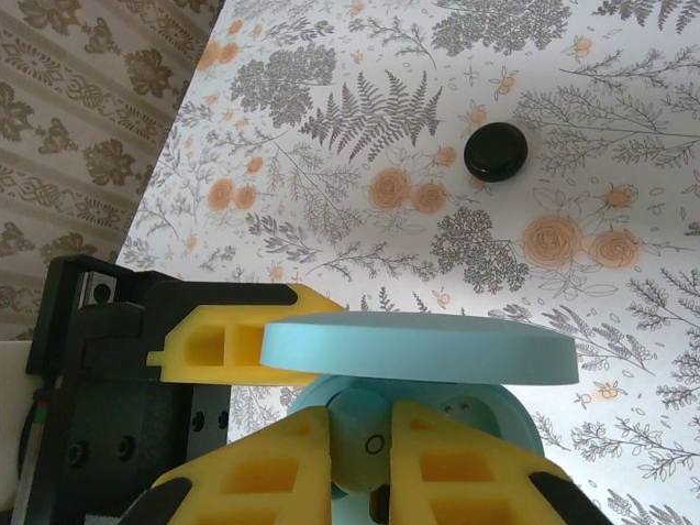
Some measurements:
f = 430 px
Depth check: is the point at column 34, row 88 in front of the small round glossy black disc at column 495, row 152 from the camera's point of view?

nope

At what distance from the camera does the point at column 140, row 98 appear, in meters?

Maybe 0.613 meters.

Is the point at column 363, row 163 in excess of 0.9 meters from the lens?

nope

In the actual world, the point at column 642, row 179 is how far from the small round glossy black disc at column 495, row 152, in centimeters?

The distance is about 10.4 centimeters.

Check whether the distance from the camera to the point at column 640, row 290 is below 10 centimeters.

nope

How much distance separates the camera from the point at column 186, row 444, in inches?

Somewhere near 5.5 inches.

